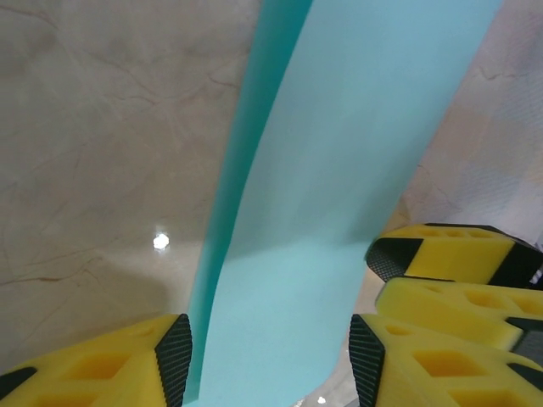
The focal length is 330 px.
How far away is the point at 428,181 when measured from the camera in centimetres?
16.7

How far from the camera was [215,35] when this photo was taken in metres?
0.07

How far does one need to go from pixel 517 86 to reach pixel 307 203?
16.1 cm

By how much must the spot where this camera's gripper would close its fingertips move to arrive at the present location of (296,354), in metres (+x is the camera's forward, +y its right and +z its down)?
(0.066, 0.013, 0.037)

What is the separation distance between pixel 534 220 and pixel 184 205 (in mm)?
479

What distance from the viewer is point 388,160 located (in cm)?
13.4

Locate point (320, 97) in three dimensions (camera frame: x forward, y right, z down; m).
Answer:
(0.095, 0.015, -0.031)

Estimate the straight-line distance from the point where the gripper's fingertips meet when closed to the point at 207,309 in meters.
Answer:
0.02

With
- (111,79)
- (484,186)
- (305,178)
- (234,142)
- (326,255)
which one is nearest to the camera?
(111,79)

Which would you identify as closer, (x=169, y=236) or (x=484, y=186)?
(x=169, y=236)

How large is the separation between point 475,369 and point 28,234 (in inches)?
3.51

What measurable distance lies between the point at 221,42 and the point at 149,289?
63 mm

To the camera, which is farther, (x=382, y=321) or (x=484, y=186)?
(x=484, y=186)

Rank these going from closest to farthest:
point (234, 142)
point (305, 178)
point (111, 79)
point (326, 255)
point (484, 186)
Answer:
point (111, 79) → point (234, 142) → point (305, 178) → point (326, 255) → point (484, 186)

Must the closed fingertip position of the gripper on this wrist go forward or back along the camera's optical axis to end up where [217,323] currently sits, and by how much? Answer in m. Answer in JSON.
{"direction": "forward", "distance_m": 0.018}

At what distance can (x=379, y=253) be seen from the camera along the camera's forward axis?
0.515 feet

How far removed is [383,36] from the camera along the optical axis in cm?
10.0

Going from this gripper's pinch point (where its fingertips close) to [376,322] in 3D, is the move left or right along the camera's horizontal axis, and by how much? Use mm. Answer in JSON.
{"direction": "right", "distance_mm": 26}

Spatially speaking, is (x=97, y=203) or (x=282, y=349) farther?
(x=282, y=349)

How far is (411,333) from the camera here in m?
0.07

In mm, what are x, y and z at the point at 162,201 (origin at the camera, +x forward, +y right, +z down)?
(79, -25, -1)

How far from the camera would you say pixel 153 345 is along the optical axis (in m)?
0.07

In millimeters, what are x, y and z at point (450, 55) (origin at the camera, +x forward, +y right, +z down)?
(128, 71, -58)

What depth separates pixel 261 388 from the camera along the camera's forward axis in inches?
5.98

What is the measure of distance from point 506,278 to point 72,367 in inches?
6.79

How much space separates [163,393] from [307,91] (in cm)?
8.2

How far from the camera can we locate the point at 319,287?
0.14m
